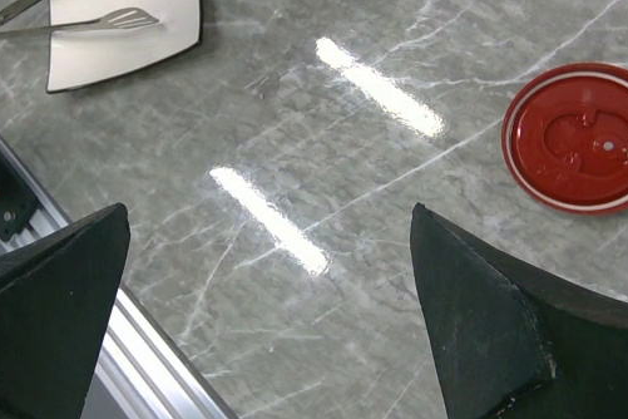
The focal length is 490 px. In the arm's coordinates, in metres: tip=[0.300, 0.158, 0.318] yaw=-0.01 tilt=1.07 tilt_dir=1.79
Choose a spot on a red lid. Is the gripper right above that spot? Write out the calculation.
Red lid: pixel (588, 127)
Where the gripper would land: (415, 227)
Error right in the image ≈ 0.137 m
Error up in the image ≈ 0.077 m
Image right, in the arm's axes = (cos(yaw), sin(yaw)) = (cos(-0.01), sin(-0.01)) = (1.000, -0.010)
Image up, in the arm's axes = (-sin(yaw), cos(yaw)) = (0.010, 1.000)
Move = error right · image right + error up · image up = 0.137 · (1.000, -0.010) + 0.077 · (0.010, 1.000) = (0.138, 0.076) m
Target = tip + move = (0.300, 0.158) + (0.138, 0.076) = (0.438, 0.234) m
Length of the move = √(0.138² + 0.076²) = 0.158 m
Lined up (within 0.02 m)? 0.158 ≥ 0.02, so no
